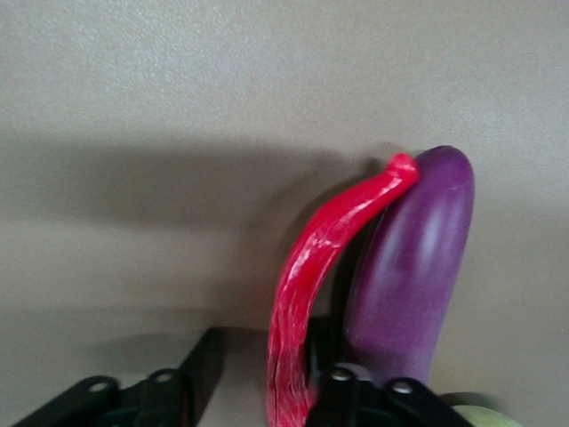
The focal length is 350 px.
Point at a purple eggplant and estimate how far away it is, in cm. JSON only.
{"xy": [410, 262], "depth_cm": 12.6}
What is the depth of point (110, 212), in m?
0.128
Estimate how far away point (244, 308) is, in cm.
15.3
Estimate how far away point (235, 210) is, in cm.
14.0
